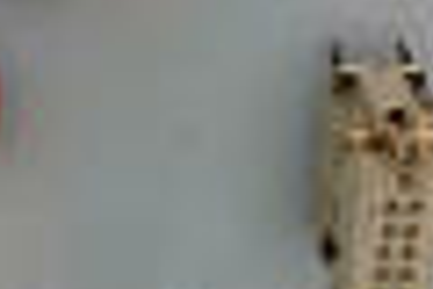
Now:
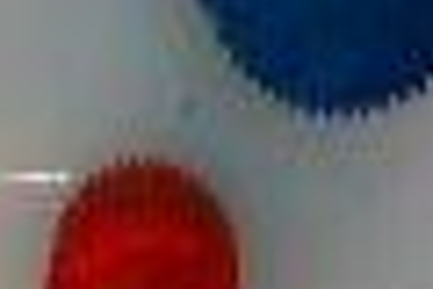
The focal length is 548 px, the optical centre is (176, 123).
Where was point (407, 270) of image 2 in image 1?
out of view
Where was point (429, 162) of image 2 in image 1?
out of view
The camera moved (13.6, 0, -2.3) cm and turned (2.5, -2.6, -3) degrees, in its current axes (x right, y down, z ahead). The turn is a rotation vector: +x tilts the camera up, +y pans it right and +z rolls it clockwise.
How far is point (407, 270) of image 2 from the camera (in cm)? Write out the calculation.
Match in image 1: out of view, so can't triangulate
Estimated depth ≈ 28.4 cm
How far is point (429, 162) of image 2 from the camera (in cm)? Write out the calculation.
Match in image 1: out of view, so can't triangulate
Estimated depth ≈ 26.6 cm
